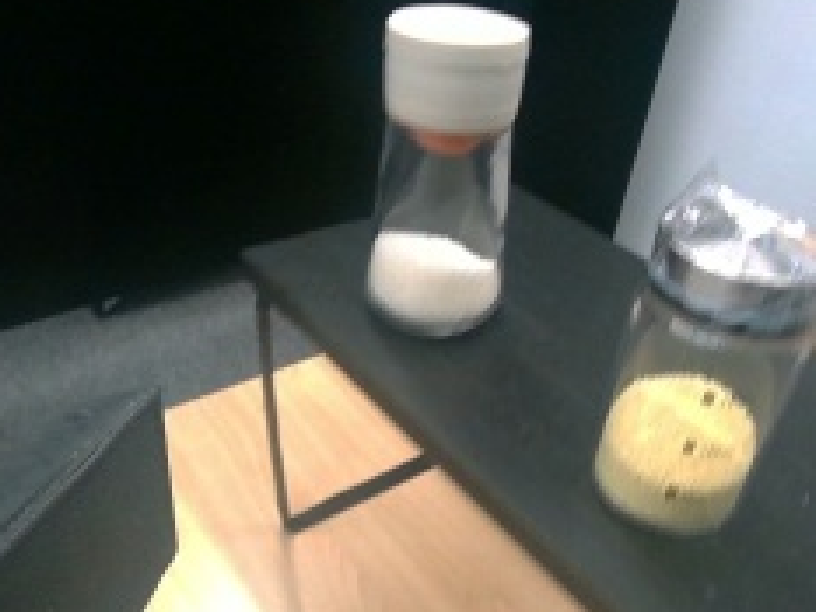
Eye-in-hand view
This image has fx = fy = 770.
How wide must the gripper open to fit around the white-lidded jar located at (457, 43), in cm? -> 5.7 centimeters
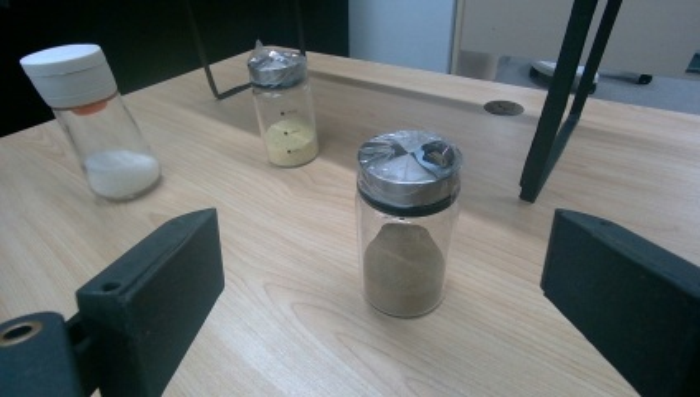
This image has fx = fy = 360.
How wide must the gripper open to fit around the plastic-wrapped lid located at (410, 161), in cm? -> 5.4 centimeters
